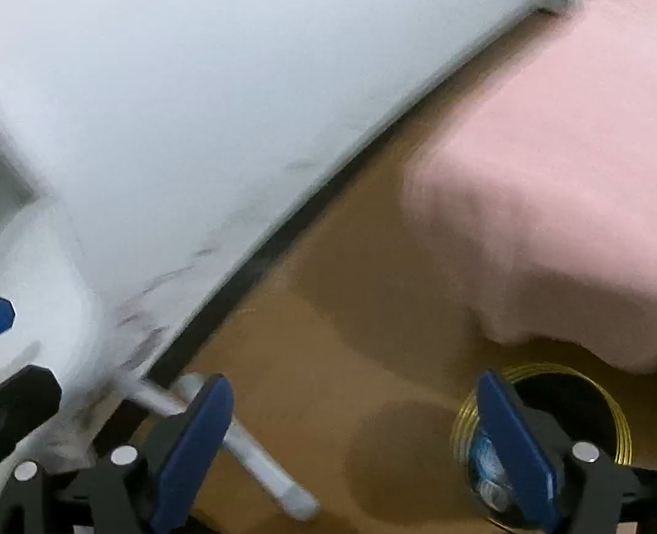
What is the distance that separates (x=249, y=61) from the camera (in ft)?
2.69

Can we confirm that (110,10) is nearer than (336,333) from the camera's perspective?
Yes

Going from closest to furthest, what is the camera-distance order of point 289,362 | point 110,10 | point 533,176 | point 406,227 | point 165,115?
point 533,176
point 110,10
point 165,115
point 289,362
point 406,227

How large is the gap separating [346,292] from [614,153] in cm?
69.9

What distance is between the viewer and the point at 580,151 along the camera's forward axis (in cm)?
45.5

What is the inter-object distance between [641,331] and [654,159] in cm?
27.2

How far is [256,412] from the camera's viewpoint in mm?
845

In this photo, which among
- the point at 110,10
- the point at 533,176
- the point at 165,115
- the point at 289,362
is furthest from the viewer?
the point at 289,362

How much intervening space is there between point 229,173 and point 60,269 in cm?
69.5

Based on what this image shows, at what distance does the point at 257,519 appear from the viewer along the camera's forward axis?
0.68m

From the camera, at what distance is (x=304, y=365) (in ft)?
2.89

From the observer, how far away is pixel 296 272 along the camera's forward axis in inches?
42.32

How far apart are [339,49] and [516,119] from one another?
0.68 meters

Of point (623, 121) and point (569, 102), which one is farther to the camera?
point (569, 102)

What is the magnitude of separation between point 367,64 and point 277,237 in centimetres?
62.8

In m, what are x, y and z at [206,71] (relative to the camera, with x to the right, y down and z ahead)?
(-0.285, -0.448, 0.756)

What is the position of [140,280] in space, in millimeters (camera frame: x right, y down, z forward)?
(-461, 30, 845)

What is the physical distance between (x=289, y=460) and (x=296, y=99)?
91.1 centimetres

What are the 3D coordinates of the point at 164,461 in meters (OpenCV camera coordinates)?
(-0.038, 0.043, 0.071)

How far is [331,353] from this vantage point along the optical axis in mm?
876

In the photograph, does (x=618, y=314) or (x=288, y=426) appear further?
(x=288, y=426)

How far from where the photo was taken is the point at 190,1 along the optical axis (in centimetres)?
63.6

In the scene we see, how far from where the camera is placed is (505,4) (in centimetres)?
157.5
